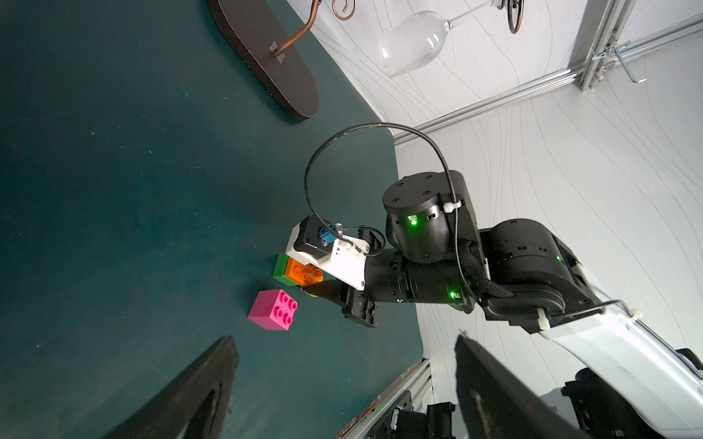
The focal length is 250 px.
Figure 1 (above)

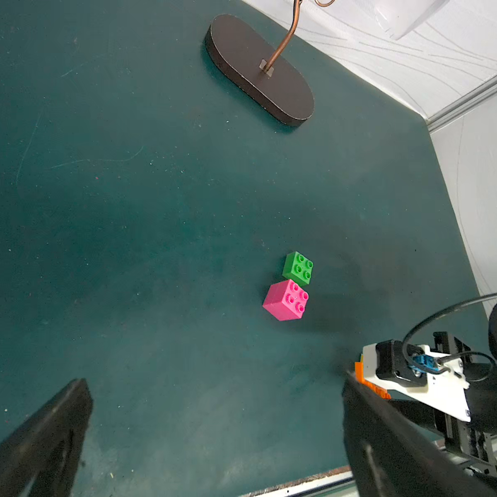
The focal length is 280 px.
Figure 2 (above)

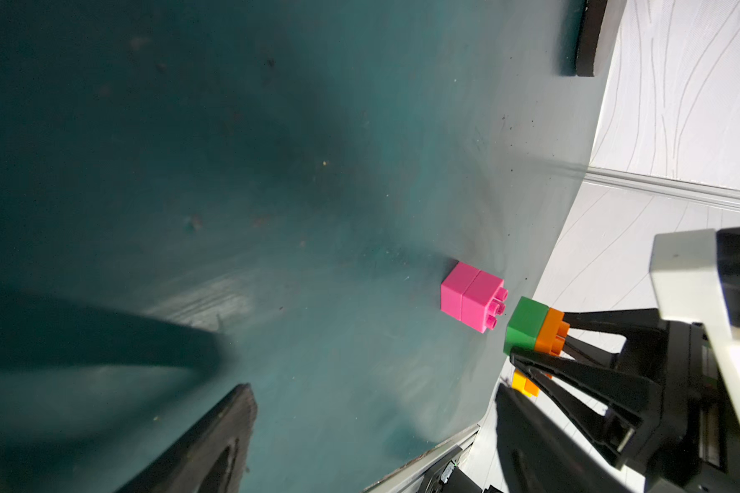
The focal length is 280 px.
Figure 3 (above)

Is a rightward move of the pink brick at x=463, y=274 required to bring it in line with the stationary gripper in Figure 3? no
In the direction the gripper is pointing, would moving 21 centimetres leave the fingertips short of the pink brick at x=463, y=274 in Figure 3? no
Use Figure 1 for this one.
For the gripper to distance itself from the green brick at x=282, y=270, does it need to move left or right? right
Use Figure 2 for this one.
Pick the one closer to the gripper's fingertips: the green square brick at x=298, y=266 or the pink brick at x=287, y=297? the pink brick
